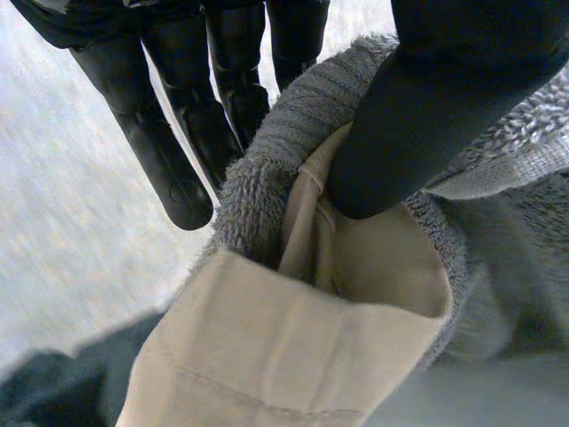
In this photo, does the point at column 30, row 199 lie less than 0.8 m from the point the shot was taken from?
Yes.
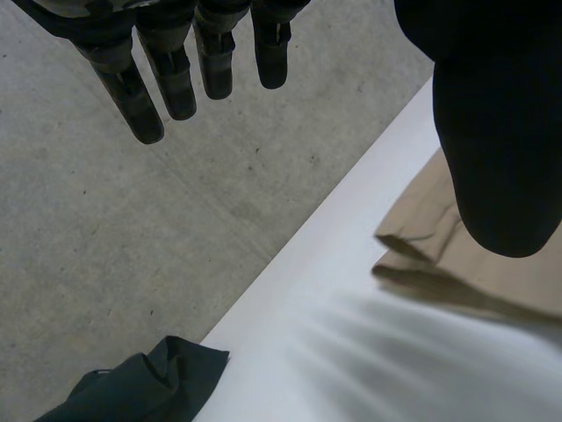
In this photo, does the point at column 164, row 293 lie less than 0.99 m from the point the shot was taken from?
Yes.
